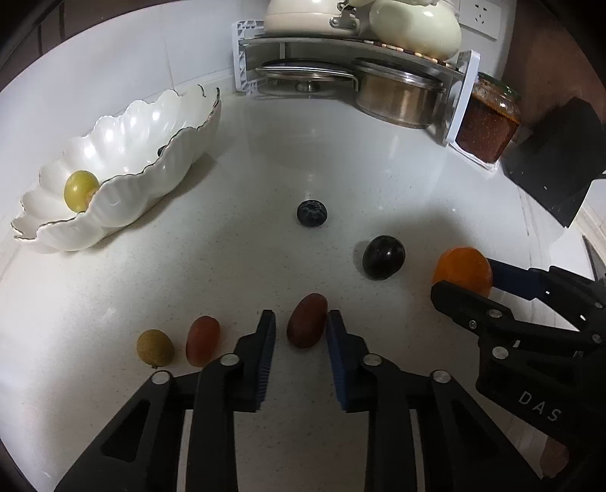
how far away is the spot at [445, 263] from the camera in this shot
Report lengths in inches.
5.0

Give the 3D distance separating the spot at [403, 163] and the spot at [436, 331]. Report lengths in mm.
197

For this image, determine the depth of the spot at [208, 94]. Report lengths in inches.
8.2

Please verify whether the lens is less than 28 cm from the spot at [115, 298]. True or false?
True

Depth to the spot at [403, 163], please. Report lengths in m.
0.239

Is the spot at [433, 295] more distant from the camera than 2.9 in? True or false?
True

